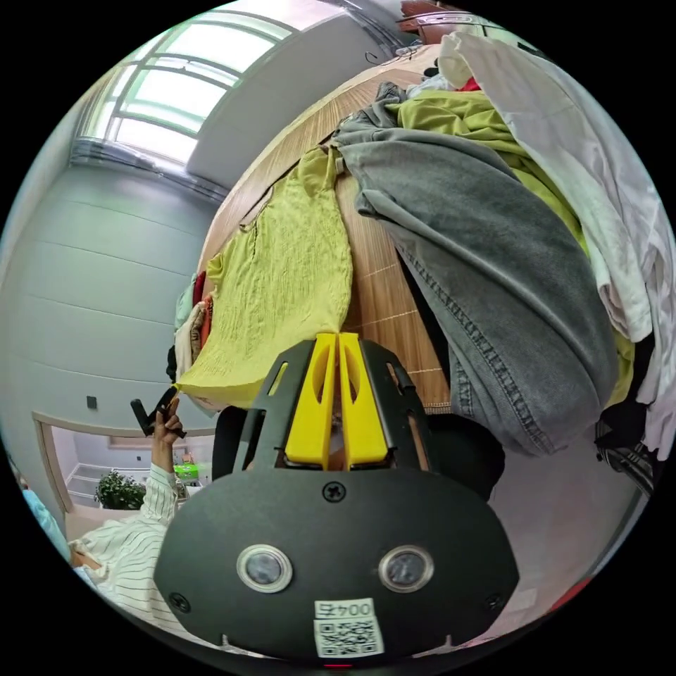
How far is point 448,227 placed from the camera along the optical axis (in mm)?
137

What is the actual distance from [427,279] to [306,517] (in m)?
0.21

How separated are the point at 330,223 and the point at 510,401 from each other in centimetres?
39.3

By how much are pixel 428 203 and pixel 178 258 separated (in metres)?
2.54

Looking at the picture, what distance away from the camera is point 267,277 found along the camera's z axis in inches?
18.00

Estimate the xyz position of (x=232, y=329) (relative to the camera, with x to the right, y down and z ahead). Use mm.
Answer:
(-325, -36, 545)

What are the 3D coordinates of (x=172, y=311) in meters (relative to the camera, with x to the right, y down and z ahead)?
(-1.732, -0.311, 1.579)

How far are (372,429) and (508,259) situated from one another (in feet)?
0.49

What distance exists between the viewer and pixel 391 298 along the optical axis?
0.797 feet

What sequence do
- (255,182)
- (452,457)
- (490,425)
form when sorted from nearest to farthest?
(490,425), (452,457), (255,182)

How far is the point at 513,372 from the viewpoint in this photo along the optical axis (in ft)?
0.39

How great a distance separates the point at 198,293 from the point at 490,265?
136.8cm

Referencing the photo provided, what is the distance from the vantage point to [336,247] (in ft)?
1.05

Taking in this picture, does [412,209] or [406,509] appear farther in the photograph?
[412,209]

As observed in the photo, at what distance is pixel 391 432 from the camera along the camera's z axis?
0.07 m

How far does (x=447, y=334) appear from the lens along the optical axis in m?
0.18

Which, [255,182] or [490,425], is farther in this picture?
[255,182]

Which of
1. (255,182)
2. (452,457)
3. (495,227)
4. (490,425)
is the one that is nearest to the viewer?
(495,227)

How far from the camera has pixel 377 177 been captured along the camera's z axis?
7.77 inches

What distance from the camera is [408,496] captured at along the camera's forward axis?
0.04 m

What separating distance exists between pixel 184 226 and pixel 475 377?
112.83 inches

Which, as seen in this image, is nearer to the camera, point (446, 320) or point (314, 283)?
point (446, 320)

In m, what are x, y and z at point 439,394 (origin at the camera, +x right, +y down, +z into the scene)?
(0.104, 0.055, 0.185)
